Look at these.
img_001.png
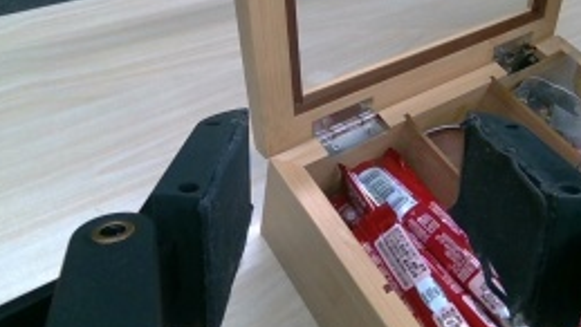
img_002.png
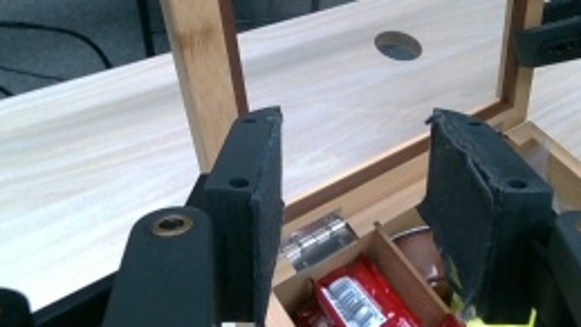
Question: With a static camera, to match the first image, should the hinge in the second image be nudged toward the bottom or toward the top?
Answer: toward the top

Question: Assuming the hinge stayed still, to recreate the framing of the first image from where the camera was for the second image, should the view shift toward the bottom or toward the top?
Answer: toward the bottom

